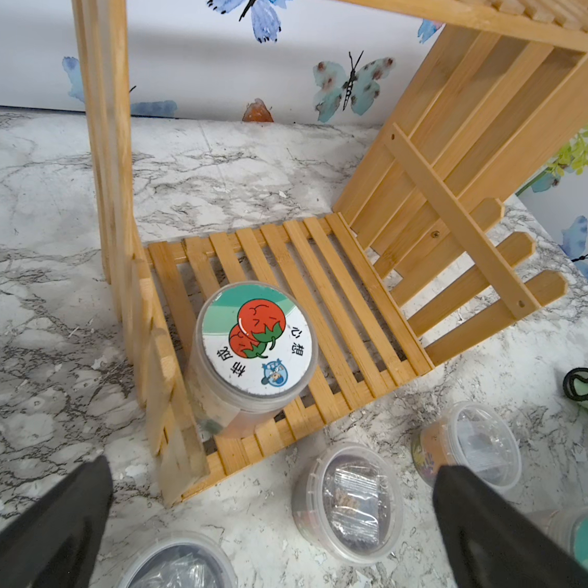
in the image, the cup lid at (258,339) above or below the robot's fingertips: above
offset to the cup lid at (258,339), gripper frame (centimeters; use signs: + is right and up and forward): -0.9, -4.6, +12.4
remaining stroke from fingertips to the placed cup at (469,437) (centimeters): 14.8
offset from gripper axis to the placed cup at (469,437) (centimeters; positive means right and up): +16.9, -15.7
